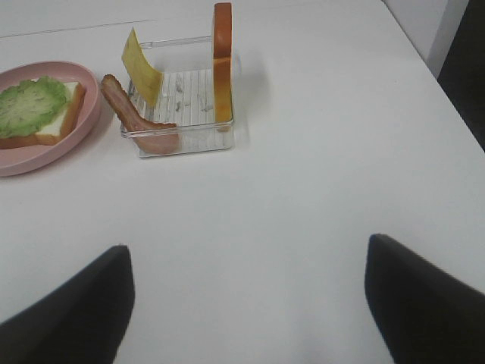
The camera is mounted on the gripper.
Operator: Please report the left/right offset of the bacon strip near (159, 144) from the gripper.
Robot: My estimate is 0.097 m to the left.
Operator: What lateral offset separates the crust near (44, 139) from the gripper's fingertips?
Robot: Best guess: 0.246 m to the left.
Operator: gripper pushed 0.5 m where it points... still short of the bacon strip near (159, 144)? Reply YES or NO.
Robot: NO
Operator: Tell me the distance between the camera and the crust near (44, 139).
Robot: 0.480 m or so.
